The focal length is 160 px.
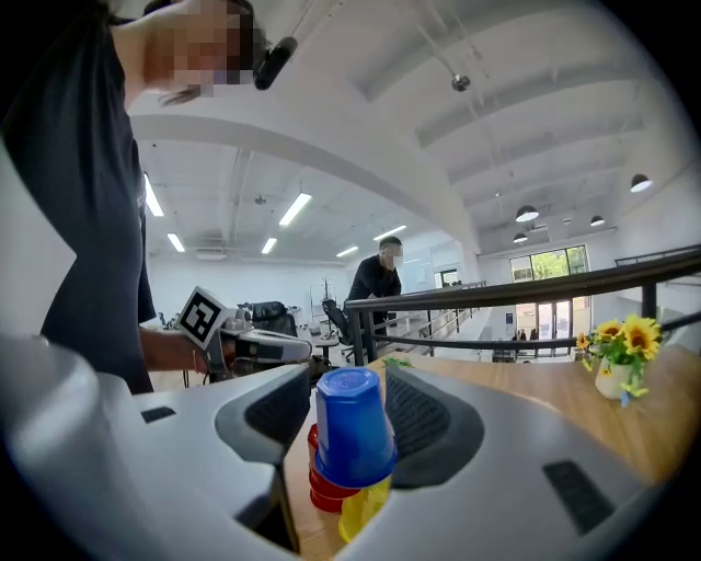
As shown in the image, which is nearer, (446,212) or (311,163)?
(311,163)

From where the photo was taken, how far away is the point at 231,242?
482.2 centimetres

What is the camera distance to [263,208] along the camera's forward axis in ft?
12.402

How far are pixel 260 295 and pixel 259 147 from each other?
5.348m

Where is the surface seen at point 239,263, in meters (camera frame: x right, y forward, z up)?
(-3.828, 5.126, 0.754)

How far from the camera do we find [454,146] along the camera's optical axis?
2.308 metres

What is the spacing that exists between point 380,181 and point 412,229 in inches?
181.86

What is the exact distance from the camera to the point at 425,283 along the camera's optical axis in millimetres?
5028

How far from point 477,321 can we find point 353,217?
461.8 centimetres

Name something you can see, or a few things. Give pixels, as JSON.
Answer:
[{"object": "upside-down blue cup", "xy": [352, 424]}, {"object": "red cups", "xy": [320, 488]}, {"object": "yellow cup", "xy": [365, 511]}]

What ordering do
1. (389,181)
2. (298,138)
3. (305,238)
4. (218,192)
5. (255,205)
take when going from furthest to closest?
(305,238), (255,205), (218,192), (389,181), (298,138)

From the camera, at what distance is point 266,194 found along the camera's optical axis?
3.272 metres

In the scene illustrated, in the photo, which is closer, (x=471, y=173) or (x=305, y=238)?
(x=471, y=173)

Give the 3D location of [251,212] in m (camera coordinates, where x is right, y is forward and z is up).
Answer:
(-2.564, 3.763, 1.918)

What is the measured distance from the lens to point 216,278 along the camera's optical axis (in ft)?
15.198

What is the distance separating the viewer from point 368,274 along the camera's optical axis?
4.666ft

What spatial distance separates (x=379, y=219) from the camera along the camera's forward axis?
5297 mm

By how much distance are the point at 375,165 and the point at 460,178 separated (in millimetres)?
3139
